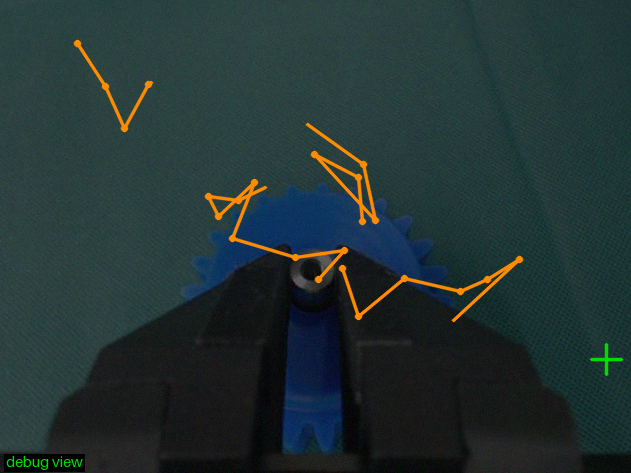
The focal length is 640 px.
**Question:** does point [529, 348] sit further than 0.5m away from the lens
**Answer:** no

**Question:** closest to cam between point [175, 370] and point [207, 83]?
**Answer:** point [175, 370]

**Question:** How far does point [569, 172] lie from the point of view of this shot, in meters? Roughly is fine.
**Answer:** 0.23

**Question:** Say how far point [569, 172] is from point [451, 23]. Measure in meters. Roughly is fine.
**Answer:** 0.08

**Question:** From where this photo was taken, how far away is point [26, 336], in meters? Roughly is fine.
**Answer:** 0.22

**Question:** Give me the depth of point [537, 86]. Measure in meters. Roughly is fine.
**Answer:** 0.25

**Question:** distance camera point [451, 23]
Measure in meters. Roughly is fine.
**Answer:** 0.26

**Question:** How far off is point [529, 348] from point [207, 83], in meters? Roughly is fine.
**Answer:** 0.16

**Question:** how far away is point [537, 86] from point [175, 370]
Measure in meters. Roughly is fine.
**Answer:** 0.21

